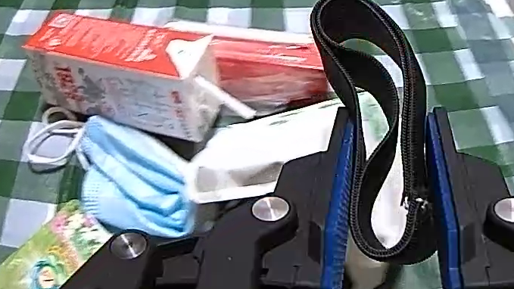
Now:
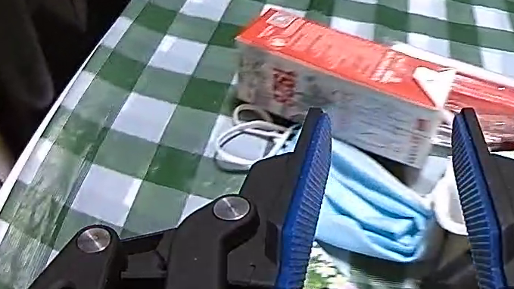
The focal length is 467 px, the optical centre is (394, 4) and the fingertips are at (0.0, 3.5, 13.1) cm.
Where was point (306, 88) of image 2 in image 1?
[81, 80]
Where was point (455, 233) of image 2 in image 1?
[200, 201]
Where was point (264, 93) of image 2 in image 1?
[59, 93]
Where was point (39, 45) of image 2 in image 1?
out of view
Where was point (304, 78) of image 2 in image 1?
[77, 71]
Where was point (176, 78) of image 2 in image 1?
[0, 96]
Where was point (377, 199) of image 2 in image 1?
[153, 178]
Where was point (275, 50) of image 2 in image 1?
[51, 50]
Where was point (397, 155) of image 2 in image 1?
[174, 131]
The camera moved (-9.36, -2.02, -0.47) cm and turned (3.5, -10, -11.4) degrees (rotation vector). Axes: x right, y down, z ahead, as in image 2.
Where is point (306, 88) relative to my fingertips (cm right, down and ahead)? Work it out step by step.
Same point in image 1: (81, 80)
Lens distortion: too large to triangulate
Estimated depth: about 24.6 cm
Right of the camera: about -4.8 cm
Down from the camera: about 4.5 cm
From the fingertips = (right, down, depth) - fingertips = (-4.8, 4.5, 24.6) - (0.0, 3.5, 13.1) = (-4.8, 1.0, 11.5) cm
Is that point where the fingertips would close? no
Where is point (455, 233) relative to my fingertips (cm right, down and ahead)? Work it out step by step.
Same point in image 1: (200, 201)
Lens distortion: too large to triangulate
Estimated depth: about 18.4 cm
Right of the camera: about 2.6 cm
Down from the camera: about 10.0 cm
From the fingertips = (right, down, depth) - fingertips = (2.6, 10.0, 18.4) - (0.0, 3.5, 13.1) = (2.6, 6.5, 5.3) cm
Is that point where the fingertips would close? no
